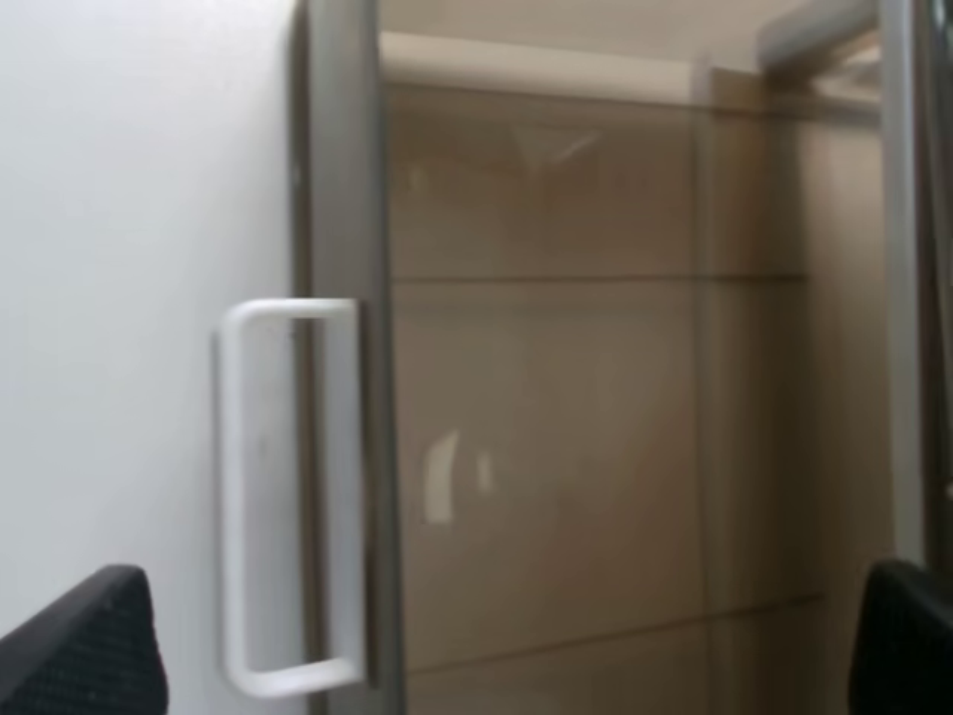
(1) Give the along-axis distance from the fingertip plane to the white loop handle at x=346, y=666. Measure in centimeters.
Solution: about 9.1 centimeters
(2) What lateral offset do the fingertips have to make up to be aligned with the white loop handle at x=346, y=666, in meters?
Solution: left: 0.035 meters
